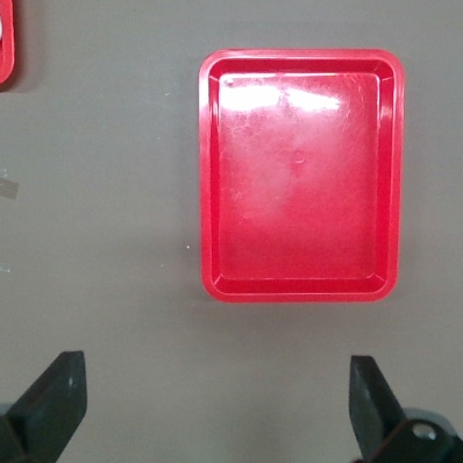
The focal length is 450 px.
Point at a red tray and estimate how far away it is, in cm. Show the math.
Position in the image: (300, 176)
Edges: (301, 49), (301, 300)
Span in pixels = 300 - 49 = 251 px
Actual span ~ 33.1 cm
Distance = focal length * actual span / span in pixels = 450 * 33.1 / 251 = 59.3 cm
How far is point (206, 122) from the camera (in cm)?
57.9
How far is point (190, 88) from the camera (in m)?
0.606
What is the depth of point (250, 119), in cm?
61.0
